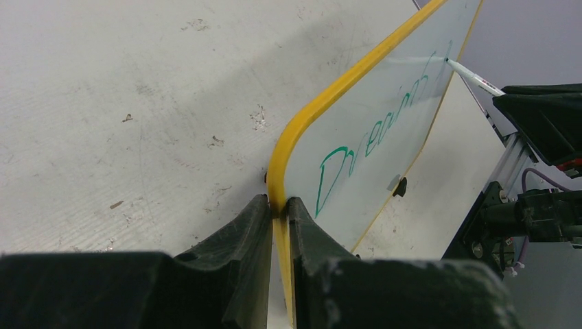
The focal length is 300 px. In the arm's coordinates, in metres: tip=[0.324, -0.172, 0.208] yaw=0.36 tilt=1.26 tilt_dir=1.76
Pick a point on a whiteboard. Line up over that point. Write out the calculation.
Whiteboard: pixel (352, 140)
Where the gripper would land: (279, 201)
Offset right in the image ≈ 0.049 m
Offset up in the image ≈ 0.045 m
Image right, in the arm's axes = (cos(yaw), sin(yaw)) = (cos(0.36), sin(0.36)) = (0.936, 0.352)
Image up, in the arm's axes = (-sin(yaw), cos(yaw)) = (-0.352, 0.936)
Move = offset right · image right + offset up · image up = 0.049 · (0.936, 0.352) + 0.045 · (-0.352, 0.936) = (0.030, 0.059) m
New position = tip + move = (0.324, -0.172) + (0.030, 0.059) = (0.354, -0.113) m
Length of the move = √(0.030² + 0.059²) = 0.066 m
Lined up before the move (within 0.02 m)? 0.066 ≥ 0.02, so no
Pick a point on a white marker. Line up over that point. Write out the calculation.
White marker: pixel (480, 80)
Where the gripper would land: (279, 201)
Offset right in the image ≈ 0.234 m
Offset up in the image ≈ 0.158 m
Image right, in the arm's axes = (cos(yaw), sin(yaw)) = (cos(0.36), sin(0.36)) = (0.936, 0.352)
Image up, in the arm's axes = (-sin(yaw), cos(yaw)) = (-0.352, 0.936)
Move = offset right · image right + offset up · image up = 0.234 · (0.936, 0.352) + 0.158 · (-0.352, 0.936) = (0.163, 0.230) m
New position = tip + move = (0.324, -0.172) + (0.163, 0.230) = (0.487, 0.058) m
Length of the move = √(0.163² + 0.230²) = 0.282 m
Lined up before the move (within 0.02 m)? 0.282 ≥ 0.02, so no
